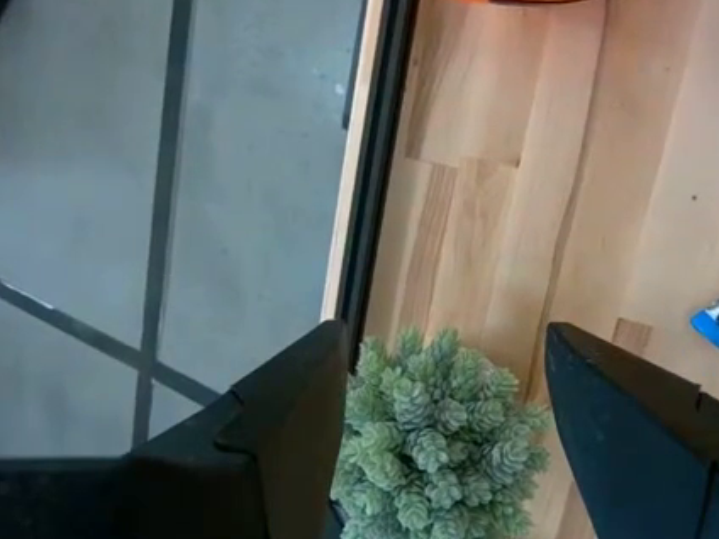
- how far forward must the claw go to be level with the plant at pixel column 434, row 438
Roughly is fine.
- Ignoring sideways offset, the plant at pixel column 434, row 438 is ahead of the fingertips along the gripper's axis by 146 millimeters.
- What's the tool-frame vertical offset between the gripper's line and the plant at pixel column 434, row 438? Roughly is fine.
- In the gripper frame, the plant at pixel column 434, row 438's up/down displacement from the approach line is 140 millimeters down.
